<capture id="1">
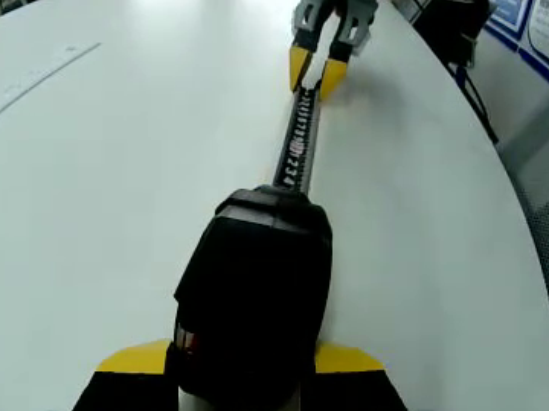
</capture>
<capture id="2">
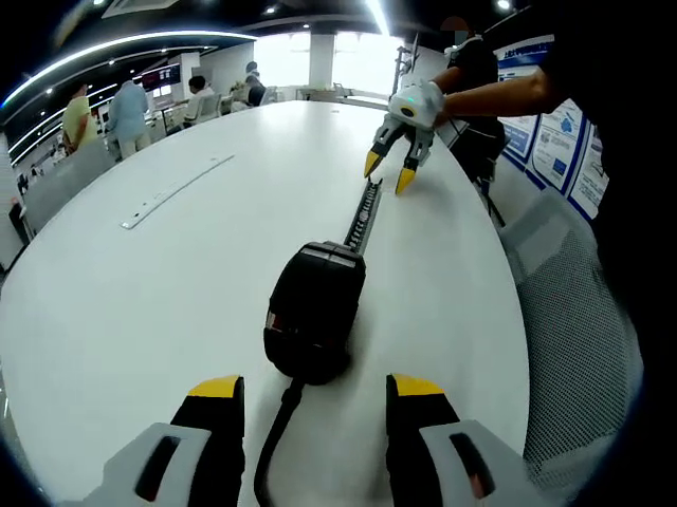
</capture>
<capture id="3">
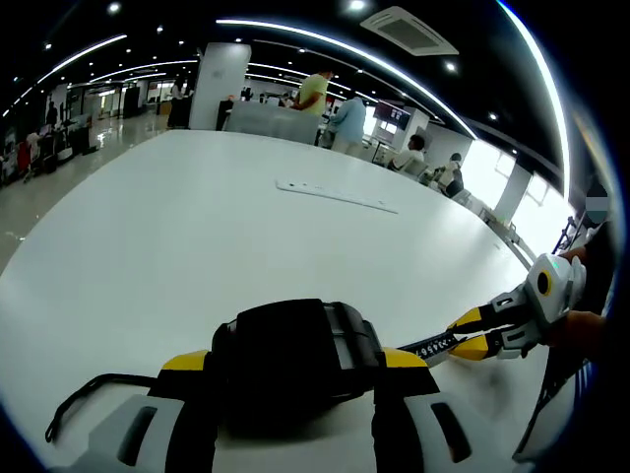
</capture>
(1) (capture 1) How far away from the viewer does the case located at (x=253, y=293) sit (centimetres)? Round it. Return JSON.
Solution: {"value_cm": 9}
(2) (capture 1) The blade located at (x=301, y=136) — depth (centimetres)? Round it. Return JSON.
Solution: {"value_cm": 27}
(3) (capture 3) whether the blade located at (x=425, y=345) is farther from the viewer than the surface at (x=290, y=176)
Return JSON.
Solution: {"value": false}
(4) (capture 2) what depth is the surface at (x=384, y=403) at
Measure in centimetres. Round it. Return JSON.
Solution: {"value_cm": 14}
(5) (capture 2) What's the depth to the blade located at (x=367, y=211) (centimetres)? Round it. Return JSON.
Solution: {"value_cm": 30}
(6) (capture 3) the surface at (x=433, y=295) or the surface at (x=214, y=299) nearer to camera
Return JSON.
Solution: {"value": "surface at (x=214, y=299)"}
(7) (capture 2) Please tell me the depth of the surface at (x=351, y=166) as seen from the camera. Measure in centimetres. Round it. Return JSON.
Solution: {"value_cm": 40}
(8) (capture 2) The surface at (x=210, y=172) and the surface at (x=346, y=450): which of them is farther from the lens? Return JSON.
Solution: {"value": "surface at (x=210, y=172)"}
